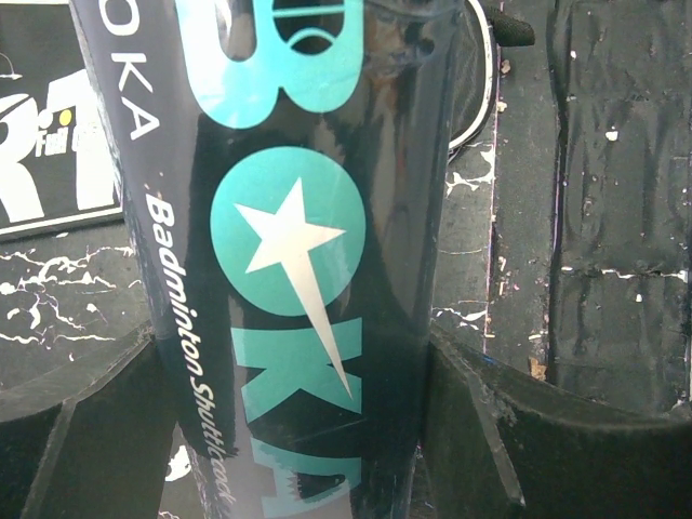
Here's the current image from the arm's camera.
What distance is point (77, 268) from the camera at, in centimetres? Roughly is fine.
32 centimetres, roughly.
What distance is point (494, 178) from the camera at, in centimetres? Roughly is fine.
28 centimetres, roughly.
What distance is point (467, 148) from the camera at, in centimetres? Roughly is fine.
28 centimetres, roughly.
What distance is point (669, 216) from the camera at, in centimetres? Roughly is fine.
26 centimetres, roughly.
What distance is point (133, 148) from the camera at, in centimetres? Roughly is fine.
7 centimetres, roughly.
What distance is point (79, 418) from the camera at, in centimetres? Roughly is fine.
7 centimetres, roughly.
